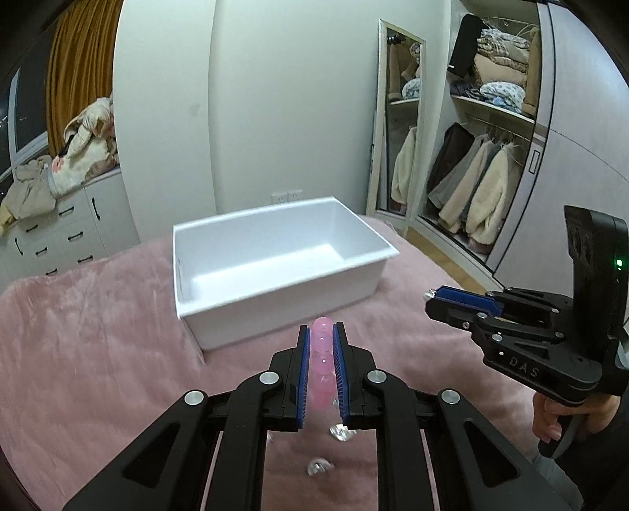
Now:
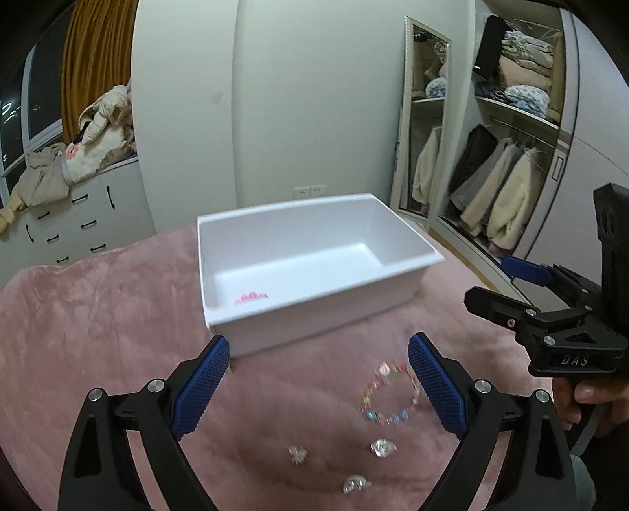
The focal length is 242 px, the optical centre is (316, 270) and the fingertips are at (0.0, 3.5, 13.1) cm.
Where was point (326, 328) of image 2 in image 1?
[291, 322]
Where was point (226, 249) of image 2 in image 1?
[200, 254]
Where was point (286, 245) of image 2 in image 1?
[254, 247]
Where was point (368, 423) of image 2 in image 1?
[329, 409]
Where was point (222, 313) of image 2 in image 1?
[190, 306]
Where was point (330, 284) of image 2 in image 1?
[292, 277]
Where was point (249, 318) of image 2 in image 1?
[215, 310]
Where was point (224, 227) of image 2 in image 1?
[198, 234]
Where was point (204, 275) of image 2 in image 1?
[179, 277]
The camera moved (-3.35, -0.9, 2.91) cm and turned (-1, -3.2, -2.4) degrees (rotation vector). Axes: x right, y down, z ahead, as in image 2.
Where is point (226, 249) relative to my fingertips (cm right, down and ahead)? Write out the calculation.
Match in image 1: (200, 254)
Lens distortion: small
With the camera's turn undone = (200, 254) rotated by (1, 3.2, 2.4) degrees = (217, 246)
Shift in x = 217 - 226 = -9 px, too small to triangulate
Depth ≈ 34.1 cm
Right of the camera ≈ -13.4 cm
Down from the camera ≈ -3.1 cm
From the fingertips = (right, down, depth) - fingertips = (-13.4, -3.1, 34.1) - (0.0, 3.5, 13.1) = (-13.4, -6.6, 21.0) cm
Would closing now pinch that exact spot? no
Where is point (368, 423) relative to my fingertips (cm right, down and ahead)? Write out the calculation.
Match in image 1: (329, 409)
Lens distortion: too large to triangulate
Depth ≈ 21.6 cm
Right of the camera ≈ 5.6 cm
Down from the camera ≈ 16.3 cm
From the fingertips = (right, down, depth) - fingertips = (5.6, 16.3, 21.6) - (0.0, 3.5, 13.1) = (5.6, 12.8, 8.5) cm
Would closing now pinch that exact spot? no
